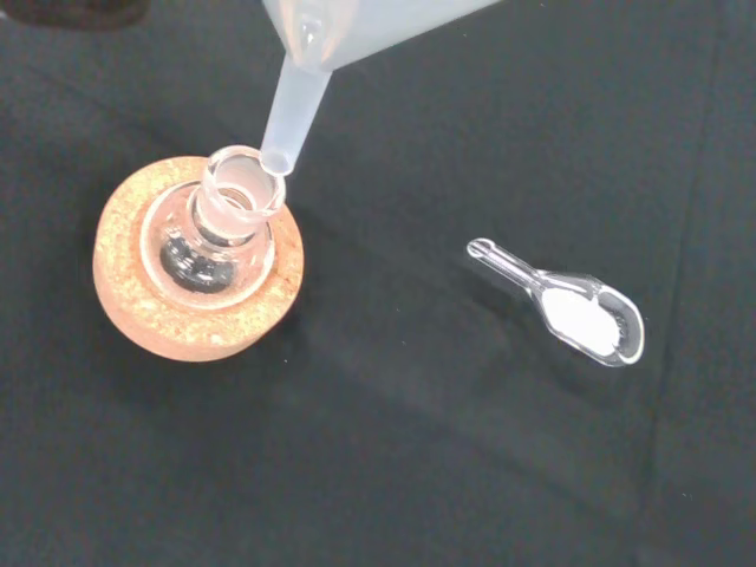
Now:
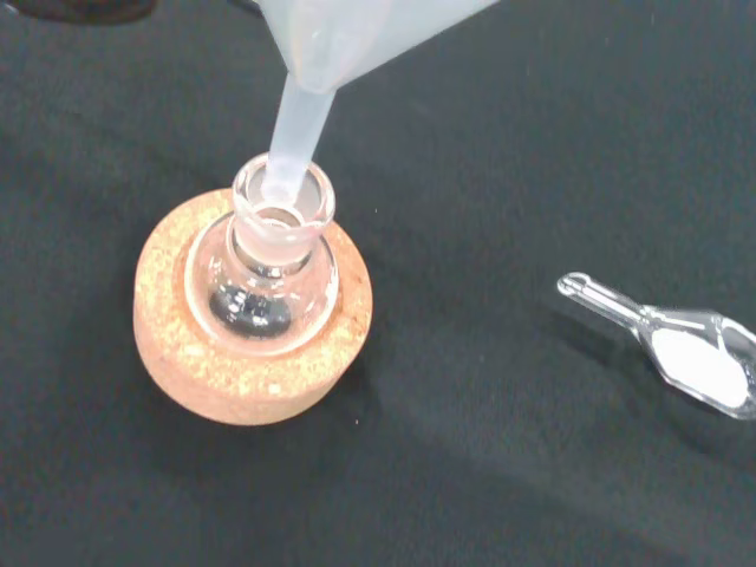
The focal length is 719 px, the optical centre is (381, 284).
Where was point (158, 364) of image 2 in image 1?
[117, 313]
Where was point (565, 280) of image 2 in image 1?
[474, 244]
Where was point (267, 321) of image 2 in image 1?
[212, 279]
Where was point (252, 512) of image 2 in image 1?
[194, 433]
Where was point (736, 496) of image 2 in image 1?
[595, 428]
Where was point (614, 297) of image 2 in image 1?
[513, 261]
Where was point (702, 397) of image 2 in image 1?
[578, 347]
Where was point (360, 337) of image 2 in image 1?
[291, 295]
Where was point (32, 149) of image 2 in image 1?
out of view
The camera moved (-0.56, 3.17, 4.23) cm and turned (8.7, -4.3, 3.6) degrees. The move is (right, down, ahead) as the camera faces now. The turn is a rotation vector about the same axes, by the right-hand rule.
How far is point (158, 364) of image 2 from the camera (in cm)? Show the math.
Same point in image 1: (117, 313)
Lens distortion: small
With the camera's turn undone = (117, 313) rotated by (-8.7, 4.3, -3.6) degrees = (178, 437)
Parallax in y = 437 - 364 = 73 px
Pixels from centre = 437 - 284 = 153 px
Depth = (focal length × move down - pixels from centre × move ahead) / parallax = (719 × 3.17 - 153 × 4.23) / 73 = (2279.23 - 647.19) / 73 = 1632.04 / 73 = 22.4 cm
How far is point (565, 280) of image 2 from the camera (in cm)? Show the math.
Same point in image 1: (474, 244)
Lens distortion: small
With the camera's turn undone = (474, 244) rotated by (-8.7, 4.3, -3.6) degrees = (531, 346)
Parallax in y = 346 - 280 = 66 px
Pixels from centre = 346 - 284 = 62 px
Depth = (focal length × move down - pixels from centre × move ahead) / parallax = (719 × 3.17 - 62 × 4.23) / 66 = (2279.23 - 262.26) / 66 = 2016.97 / 66 = 30.6 cm
